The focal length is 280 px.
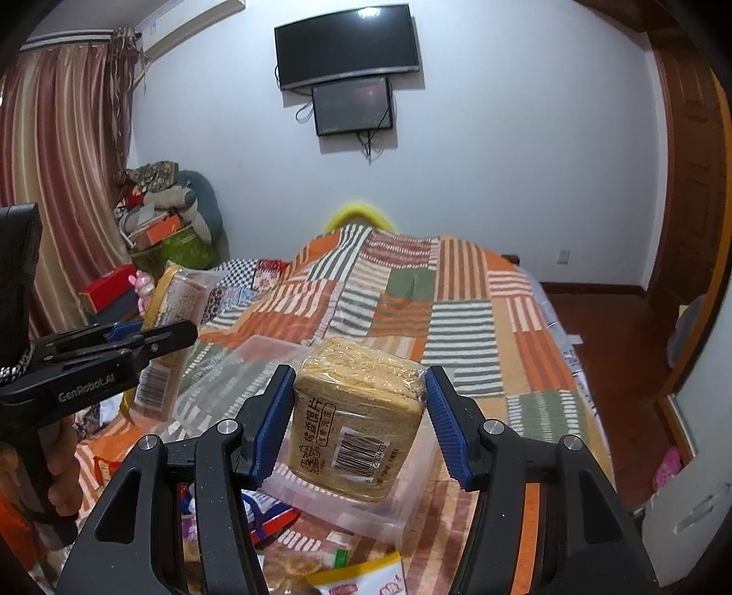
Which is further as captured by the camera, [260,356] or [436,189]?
[436,189]

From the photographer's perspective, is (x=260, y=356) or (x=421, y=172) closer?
(x=260, y=356)

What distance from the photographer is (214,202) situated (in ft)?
5.024

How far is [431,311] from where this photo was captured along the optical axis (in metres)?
0.559

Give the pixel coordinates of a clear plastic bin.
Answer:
(256, 366)

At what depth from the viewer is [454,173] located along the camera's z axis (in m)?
1.293

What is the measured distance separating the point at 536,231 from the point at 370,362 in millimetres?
1657

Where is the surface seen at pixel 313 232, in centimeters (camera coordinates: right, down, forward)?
(-26.4, -42.0, 160.8)

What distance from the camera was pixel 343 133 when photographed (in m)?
1.274

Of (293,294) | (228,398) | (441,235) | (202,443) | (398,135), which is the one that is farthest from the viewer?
(441,235)

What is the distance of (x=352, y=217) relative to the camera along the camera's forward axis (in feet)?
4.924

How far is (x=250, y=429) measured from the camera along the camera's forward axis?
7.4cm

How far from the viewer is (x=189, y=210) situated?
1.425 meters

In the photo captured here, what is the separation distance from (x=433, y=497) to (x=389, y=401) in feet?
0.585

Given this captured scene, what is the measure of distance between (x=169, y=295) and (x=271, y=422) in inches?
5.26

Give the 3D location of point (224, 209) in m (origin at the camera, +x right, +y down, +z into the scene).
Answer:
(-0.862, -0.607, 1.608)

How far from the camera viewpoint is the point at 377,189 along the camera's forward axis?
1418mm

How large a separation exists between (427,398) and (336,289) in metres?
0.495

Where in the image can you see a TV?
(348, 46)
